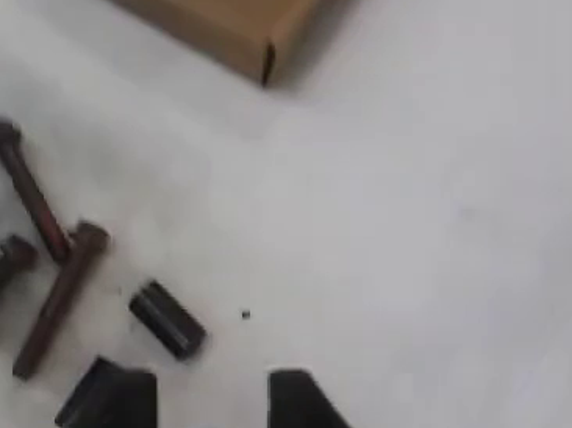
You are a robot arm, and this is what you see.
Based on this photo, what's the distance between point (443, 191) and point (264, 225)? Measure in cm.
Answer:
I get 8.8cm.
Depth of point (472, 366) from the viewer? Measure in cm.
Answer:
Estimated at 35.3cm.
Give me the depth of point (443, 191). Measure in cm.
Answer:
37.9cm or so.
Point (378, 335): more than 60cm from the lens or not? Answer yes or no.
Answer:
No
What distance is there between point (460, 288) and point (472, 366)? Measure in cm.
Answer:
3.6cm
Is point (460, 288) more distant from the camera than 80cm? Answer yes or no.
Answer:
No
